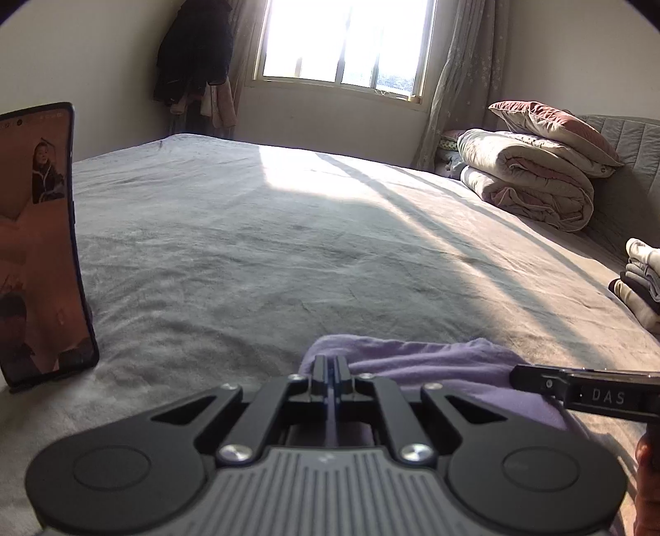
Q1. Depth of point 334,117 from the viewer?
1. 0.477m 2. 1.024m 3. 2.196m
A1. 3. 2.196m

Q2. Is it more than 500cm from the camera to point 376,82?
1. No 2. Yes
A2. 1. No

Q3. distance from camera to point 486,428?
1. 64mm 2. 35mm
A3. 1. 64mm

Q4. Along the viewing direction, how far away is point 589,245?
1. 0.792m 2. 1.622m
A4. 1. 0.792m

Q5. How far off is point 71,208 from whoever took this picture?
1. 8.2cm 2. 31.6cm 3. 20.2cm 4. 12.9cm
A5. 4. 12.9cm

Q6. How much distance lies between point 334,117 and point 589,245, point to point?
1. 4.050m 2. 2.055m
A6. 2. 2.055m

